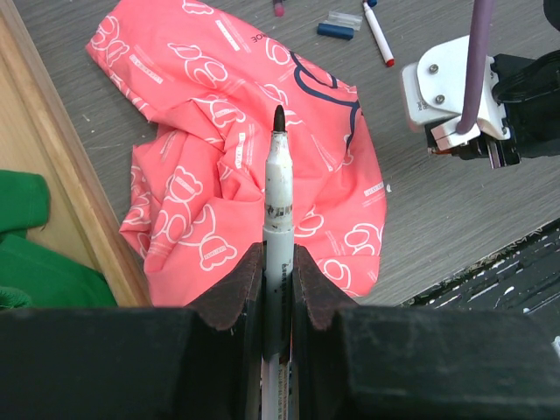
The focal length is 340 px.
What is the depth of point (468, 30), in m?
0.409
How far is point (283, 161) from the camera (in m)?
0.096
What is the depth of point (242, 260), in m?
0.120
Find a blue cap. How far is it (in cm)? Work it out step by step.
Pixel: (327, 30)
Edges: (318, 28), (353, 34)
Apparent size = √((353 − 318)² + (34 − 28)²) = 36 px
Actual size ≈ 4.1 cm
Distance from the camera = focal length × actual size / apparent size = 340 × 4.1 / 36 = 38.7 cm
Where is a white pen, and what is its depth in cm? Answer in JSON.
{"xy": [278, 172], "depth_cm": 9.6}
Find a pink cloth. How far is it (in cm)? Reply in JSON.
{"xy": [203, 73], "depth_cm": 32.5}
